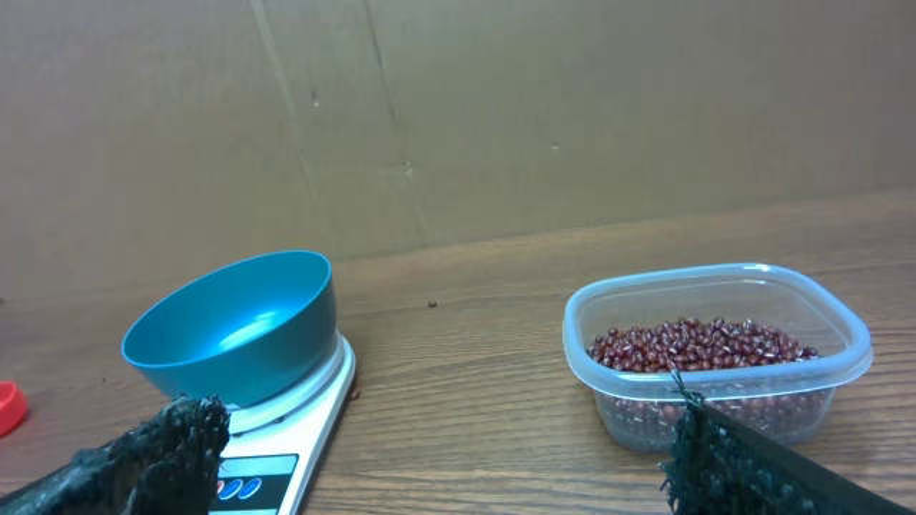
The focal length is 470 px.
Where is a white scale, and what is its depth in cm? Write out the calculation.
Location: (281, 429)
Edges: (240, 409), (327, 447)
Apparent size = √((327 − 240)² + (447 − 409)²) = 95 px
True size ≈ 7.1 cm
Distance from the camera = focal length × true size ÷ apparent size = 470 × 7.1 ÷ 95 = 35.1 cm
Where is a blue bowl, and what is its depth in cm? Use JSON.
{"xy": [234, 306], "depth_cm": 44.9}
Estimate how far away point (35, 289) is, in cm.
81.1
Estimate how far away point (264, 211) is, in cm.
67.5
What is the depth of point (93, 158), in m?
0.68
